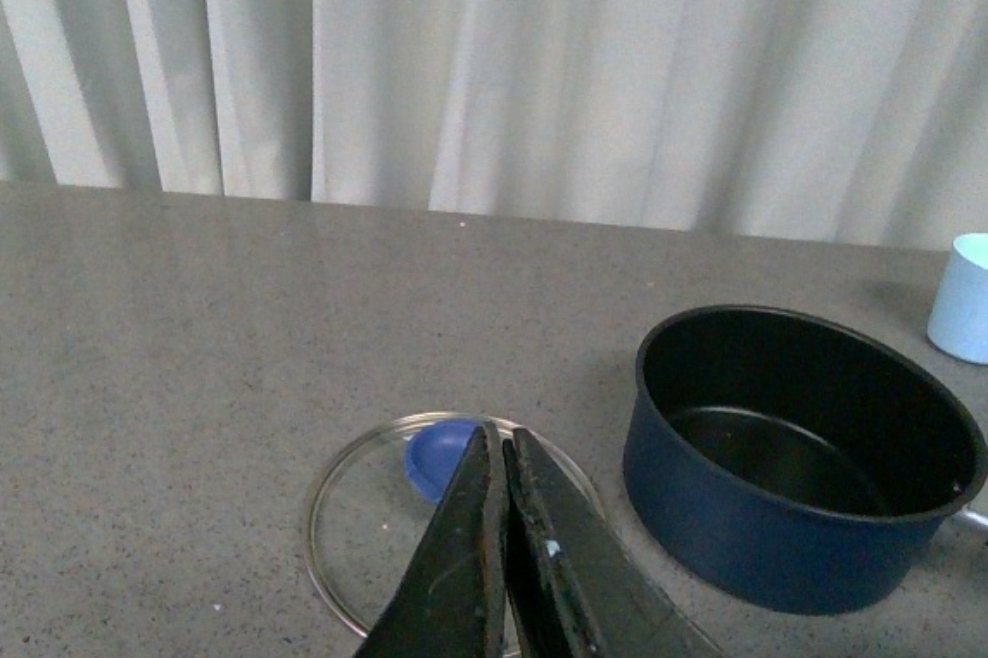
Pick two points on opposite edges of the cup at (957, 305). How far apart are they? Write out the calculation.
Real size ≈ 9.4 cm
Edge pixels: (957, 237), (957, 356)
Size in pixels = 356 - 237 = 119 px
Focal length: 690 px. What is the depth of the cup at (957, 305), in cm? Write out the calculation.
Distance = focal length · real size / size in pixels = 690 · 9.4 / 119 = 54.5 cm
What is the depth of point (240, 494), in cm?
40.8
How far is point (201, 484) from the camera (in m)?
0.41
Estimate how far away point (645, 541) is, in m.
0.39
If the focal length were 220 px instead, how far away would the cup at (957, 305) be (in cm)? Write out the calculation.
Distance = focal length · real size / size in pixels = 220 · 9.4 / 119 = 17.4 cm
